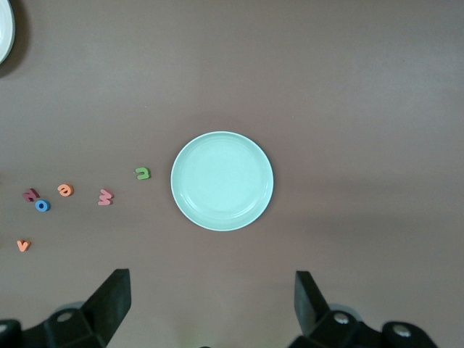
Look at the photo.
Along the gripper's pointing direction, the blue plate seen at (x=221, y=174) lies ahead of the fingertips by 400 millimetres.
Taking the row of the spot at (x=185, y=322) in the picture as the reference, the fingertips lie above it.
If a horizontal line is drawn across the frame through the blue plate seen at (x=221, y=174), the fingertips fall below it.
